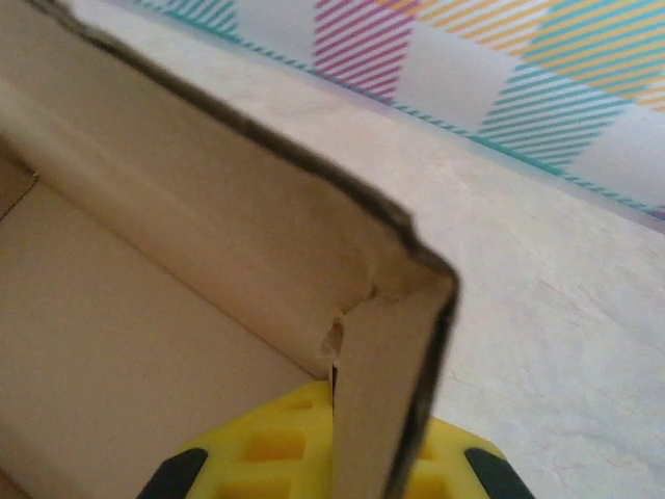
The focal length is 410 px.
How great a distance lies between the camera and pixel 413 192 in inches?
13.84

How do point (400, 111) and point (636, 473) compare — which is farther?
point (400, 111)

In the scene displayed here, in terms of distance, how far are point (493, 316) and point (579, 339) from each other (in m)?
0.068

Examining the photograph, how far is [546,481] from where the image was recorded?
271mm

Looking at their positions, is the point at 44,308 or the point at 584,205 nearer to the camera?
the point at 44,308

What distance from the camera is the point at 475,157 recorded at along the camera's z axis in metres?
0.370

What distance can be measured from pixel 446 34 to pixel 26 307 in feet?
1.233

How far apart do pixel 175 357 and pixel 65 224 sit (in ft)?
0.453

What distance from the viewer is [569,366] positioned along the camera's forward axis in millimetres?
302

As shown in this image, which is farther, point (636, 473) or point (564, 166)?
point (564, 166)

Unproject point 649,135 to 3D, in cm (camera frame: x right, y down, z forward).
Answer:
(25.2, -9.0, 31.6)

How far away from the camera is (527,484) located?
0.270 meters

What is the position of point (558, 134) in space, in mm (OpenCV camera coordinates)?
(200, -101, 350)

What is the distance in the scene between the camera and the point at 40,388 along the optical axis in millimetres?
271

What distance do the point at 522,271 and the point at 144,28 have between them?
42.7 centimetres

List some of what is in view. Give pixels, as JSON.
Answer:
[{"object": "lid panel", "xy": [156, 240]}]

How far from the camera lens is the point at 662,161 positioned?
1.077 ft

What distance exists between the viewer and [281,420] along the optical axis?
0.239 feet
